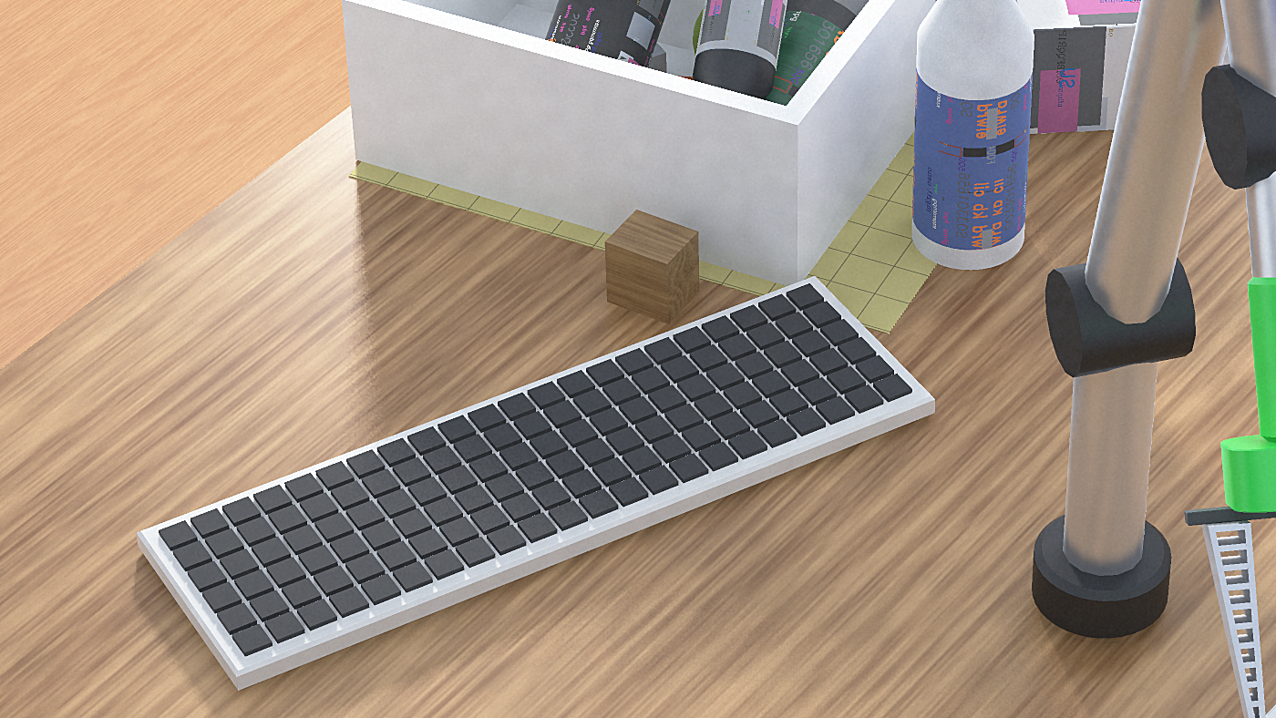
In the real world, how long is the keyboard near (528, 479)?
0.43 m
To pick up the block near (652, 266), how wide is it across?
0.06 m
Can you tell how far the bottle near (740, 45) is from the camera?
2.29 m
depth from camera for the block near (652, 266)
2.26 m
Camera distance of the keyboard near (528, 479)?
2.16 m
